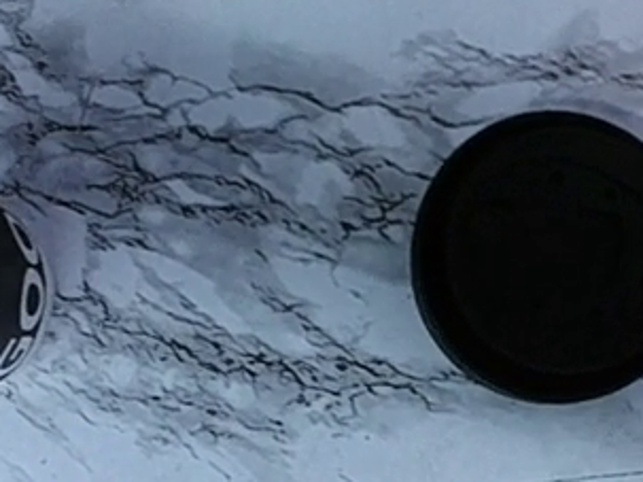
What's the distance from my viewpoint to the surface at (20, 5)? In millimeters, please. 268
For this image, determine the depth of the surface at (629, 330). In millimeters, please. 194
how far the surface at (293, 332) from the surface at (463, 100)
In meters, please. 0.096
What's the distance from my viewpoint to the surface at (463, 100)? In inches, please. 9.5
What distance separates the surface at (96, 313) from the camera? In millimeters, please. 242
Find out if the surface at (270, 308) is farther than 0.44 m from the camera no
